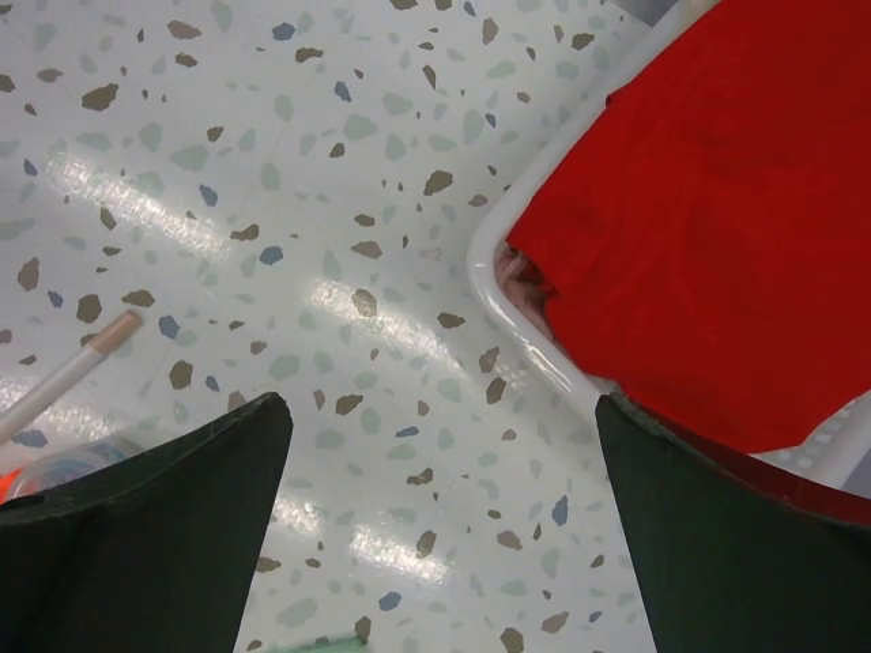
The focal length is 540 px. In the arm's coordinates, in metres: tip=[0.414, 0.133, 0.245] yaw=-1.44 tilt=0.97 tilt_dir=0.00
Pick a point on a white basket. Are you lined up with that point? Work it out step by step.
White basket: at (826, 459)
Where the gripper would land if it went straight down: (383, 385)
Gap right in the image: about 0.263 m
Gap up in the image: about -0.045 m
Image right, in the arm's axes = (cos(yaw), sin(yaw)) = (cos(-1.44), sin(-1.44)) = (0.130, -0.991)
Image up, in the arm's axes = (-sin(yaw), cos(yaw)) = (0.991, 0.130)
Move = gap right * image right + gap up * image up = 0.263 * (0.130, -0.991) + (-0.045) * (0.991, 0.130) = (-0.010, -0.266) m
Target = tip + move = (0.414, 0.133) + (-0.010, -0.266) = (0.404, -0.133) m
Length of the move = sqrt((-0.010)^2 + (-0.266)^2) = 0.266 m
Lined up (within 0.02 m)? 0.266 >= 0.02, so no
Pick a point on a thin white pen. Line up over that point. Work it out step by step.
Thin white pen: at (106, 340)
Where the gripper would land if it went straight down: (383, 385)
Gap right in the image: about -0.177 m
Gap up in the image: about 0.028 m
Image right, in the arm's axes = (cos(yaw), sin(yaw)) = (cos(-1.44), sin(-1.44)) = (0.130, -0.991)
Image up, in the arm's axes = (-sin(yaw), cos(yaw)) = (0.991, 0.130)
Move = gap right * image right + gap up * image up = -0.177 * (0.130, -0.991) + 0.028 * (0.991, 0.130) = (0.005, 0.179) m
Target = tip + move = (0.414, 0.133) + (0.005, 0.179) = (0.419, 0.312) m
Length of the move = sqrt(0.005^2 + 0.179^2) = 0.179 m
Lined up before the move (within 0.02 m)? 0.179 >= 0.02, so no
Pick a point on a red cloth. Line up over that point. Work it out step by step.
Red cloth: at (697, 234)
Where the gripper would land if it went straight down: (383, 385)
Gap right in the image: about 0.179 m
Gap up in the image: about 0.090 m
Image right, in the arm's axes = (cos(yaw), sin(yaw)) = (cos(-1.44), sin(-1.44)) = (0.130, -0.991)
Image up, in the arm's axes = (-sin(yaw), cos(yaw)) = (0.991, 0.130)
Move = gap right * image right + gap up * image up = 0.179 * (0.130, -0.991) + 0.090 * (0.991, 0.130) = (0.112, -0.166) m
Target = tip + move = (0.414, 0.133) + (0.112, -0.166) = (0.526, -0.033) m
Length of the move = sqrt(0.112^2 + (-0.166)^2) = 0.200 m
Lined up before the move (within 0.02 m)? 0.200 >= 0.02, so no
